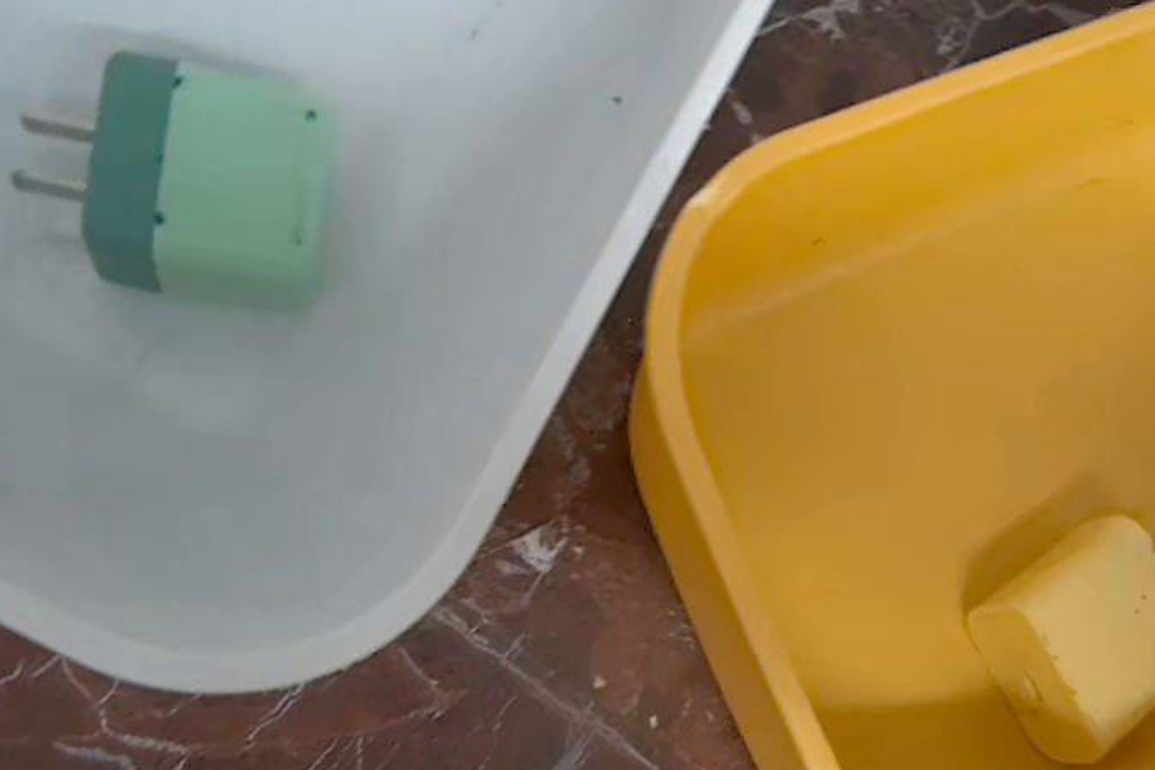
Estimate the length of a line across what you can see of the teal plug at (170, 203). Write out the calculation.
Real size ~ 4.4 cm
Edge pixels: (155, 290), (196, 65)
Apparent size = sqrt((196 - 155)**2 + (290 - 65)**2) = 229 px
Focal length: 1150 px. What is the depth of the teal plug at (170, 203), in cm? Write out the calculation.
Depth = focal length * real size / apparent size = 1150 * 4.4 / 229 = 22.1 cm
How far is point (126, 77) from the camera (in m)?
0.23
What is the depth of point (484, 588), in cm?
26.5
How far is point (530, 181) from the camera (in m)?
0.28
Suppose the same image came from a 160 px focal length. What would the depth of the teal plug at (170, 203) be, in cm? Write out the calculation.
Depth = focal length * real size / apparent size = 160 * 4.4 / 229 = 3.1 cm
